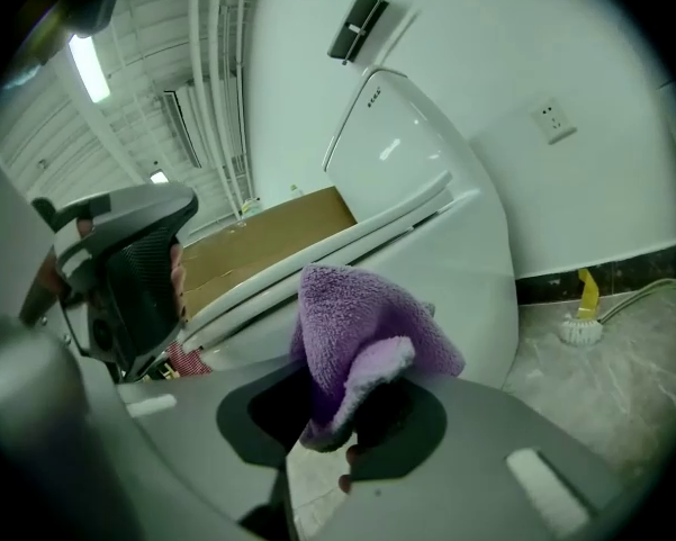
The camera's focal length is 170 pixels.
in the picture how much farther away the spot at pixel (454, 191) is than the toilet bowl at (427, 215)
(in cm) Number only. 7.1
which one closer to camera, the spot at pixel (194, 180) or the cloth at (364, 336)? cloth at (364, 336)
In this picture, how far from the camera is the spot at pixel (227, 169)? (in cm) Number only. 230.0
